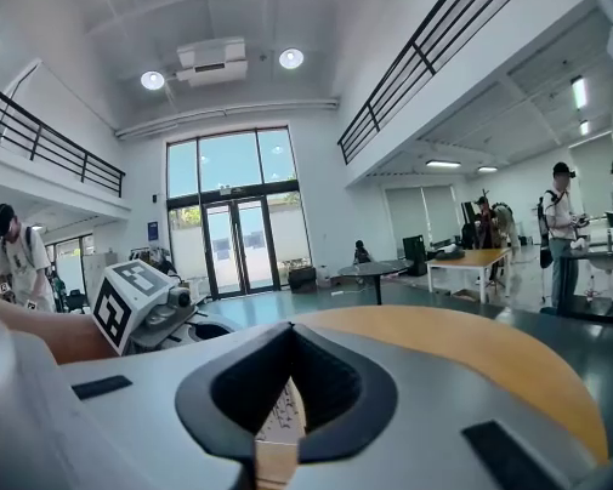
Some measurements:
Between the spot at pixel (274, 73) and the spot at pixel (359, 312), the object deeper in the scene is the spot at pixel (274, 73).
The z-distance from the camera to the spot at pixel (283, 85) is 3.82 m.
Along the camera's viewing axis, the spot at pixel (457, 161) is 3.33 m out.
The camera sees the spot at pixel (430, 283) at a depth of 2.54 m.
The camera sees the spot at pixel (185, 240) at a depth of 3.85 m.
